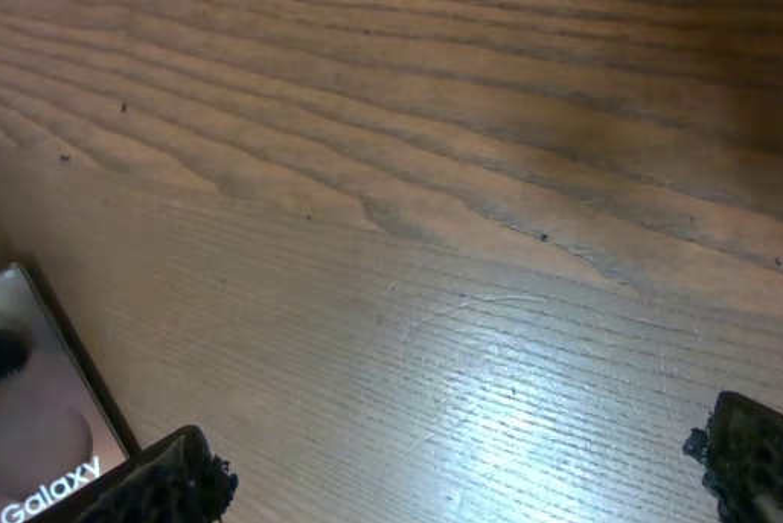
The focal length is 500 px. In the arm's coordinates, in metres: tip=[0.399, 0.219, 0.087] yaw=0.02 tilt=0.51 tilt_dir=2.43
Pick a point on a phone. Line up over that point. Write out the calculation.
Phone: pixel (41, 439)
Spot straight below the gripper: (542, 344)
Gap right in the image ≈ -0.288 m
Gap up in the image ≈ -0.083 m
Image right, in the arm's axes = (cos(yaw), sin(yaw)) = (cos(0.02), sin(0.02)) = (1.000, 0.020)
Image up, in the arm's axes = (-sin(yaw), cos(yaw)) = (-0.020, 1.000)
Move = gap right · image right + gap up · image up = -0.288 · (1.000, 0.020) + (-0.083) · (-0.020, 1.000) = (-0.286, -0.089) m
New position = tip + move = (0.399, 0.219) + (-0.286, -0.089) = (0.113, 0.130) m
Length of the move = √((-0.286)² + (-0.089)²) = 0.300 m
Lined up before moving (within 0.02 m)? 0.300 ≥ 0.02, so no
